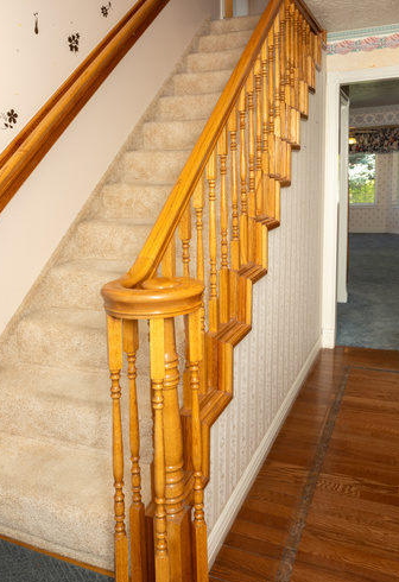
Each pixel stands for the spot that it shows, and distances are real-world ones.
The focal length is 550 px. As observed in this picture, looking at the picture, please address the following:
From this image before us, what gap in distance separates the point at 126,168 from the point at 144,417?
1.77m

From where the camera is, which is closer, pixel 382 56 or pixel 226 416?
pixel 226 416

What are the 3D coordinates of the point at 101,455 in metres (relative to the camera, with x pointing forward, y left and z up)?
(2.12, 0.38, -0.62)

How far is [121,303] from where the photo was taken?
1310mm

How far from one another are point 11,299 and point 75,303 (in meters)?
0.31

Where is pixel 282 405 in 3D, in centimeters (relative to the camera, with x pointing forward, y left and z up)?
(318, -46, -64)

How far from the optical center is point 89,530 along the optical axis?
5.88ft

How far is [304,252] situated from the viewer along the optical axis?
371 cm

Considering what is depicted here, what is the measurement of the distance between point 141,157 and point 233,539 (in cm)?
212

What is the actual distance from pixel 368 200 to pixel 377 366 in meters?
9.31

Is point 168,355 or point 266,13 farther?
point 266,13

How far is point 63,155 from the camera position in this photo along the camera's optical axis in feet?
9.25

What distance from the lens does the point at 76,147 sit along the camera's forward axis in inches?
115

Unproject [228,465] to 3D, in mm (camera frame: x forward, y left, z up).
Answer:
(2212, -111, -678)

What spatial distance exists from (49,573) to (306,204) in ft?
8.81

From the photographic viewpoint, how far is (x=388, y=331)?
5.01m

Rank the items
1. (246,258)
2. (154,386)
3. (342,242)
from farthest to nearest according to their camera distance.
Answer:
1. (342,242)
2. (246,258)
3. (154,386)

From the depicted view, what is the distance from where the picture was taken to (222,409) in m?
1.96

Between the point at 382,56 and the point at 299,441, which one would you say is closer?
the point at 299,441

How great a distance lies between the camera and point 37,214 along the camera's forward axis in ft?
8.67

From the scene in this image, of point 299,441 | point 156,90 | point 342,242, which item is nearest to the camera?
point 299,441

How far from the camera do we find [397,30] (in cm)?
383

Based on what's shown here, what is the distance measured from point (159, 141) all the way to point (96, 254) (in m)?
0.98
